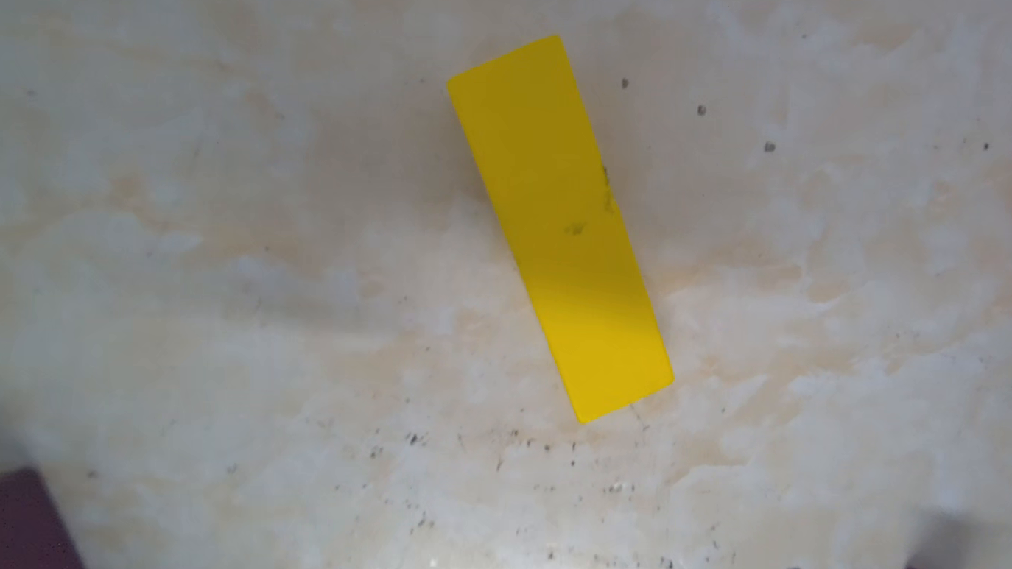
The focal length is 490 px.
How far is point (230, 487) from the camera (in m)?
0.14
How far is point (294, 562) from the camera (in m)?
0.14
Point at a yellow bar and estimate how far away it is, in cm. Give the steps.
Location: (515, 97)
Edges: (512, 251), (618, 209)
Apparent size = √((618 − 512)² + (251 − 209)²) = 114 px
Real size ≈ 2.8 cm
Depth = focal length × real size ÷ apparent size = 490 × 2.8 ÷ 114 = 12.0 cm
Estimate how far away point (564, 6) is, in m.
0.13
